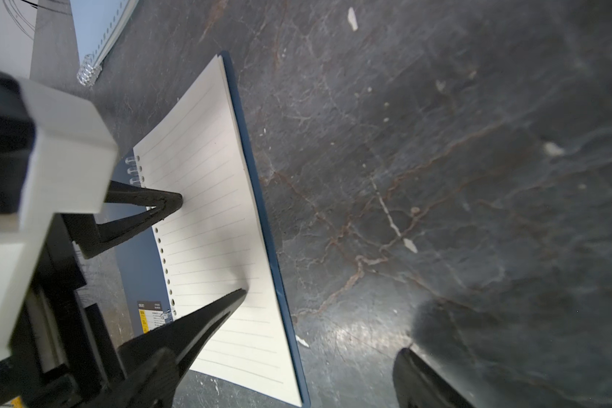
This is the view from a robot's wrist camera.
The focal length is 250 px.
Relative to the hand, does the blank page at <190, 161> fall on the left or right? Answer in a sentence. Answer: To reach the blank page at <190, 161>, the hand has to go left.
Measured only along the gripper's pointing direction, how far away from the fingertips is the blank page at <190, 161>? Give it in meters. Answer in a sentence. Answer: In the gripper's forward direction, the gap from the tips to the blank page at <190, 161> measures 0.125 metres.
What's the image-vertical offset of the blank page at <190, 161> from the gripper's line in the wrist camera? Give it in meters. Answer in a sentence. Answer: According to the wrist camera, the blank page at <190, 161> sits relative to the claw's center line at 0.040 metres up.
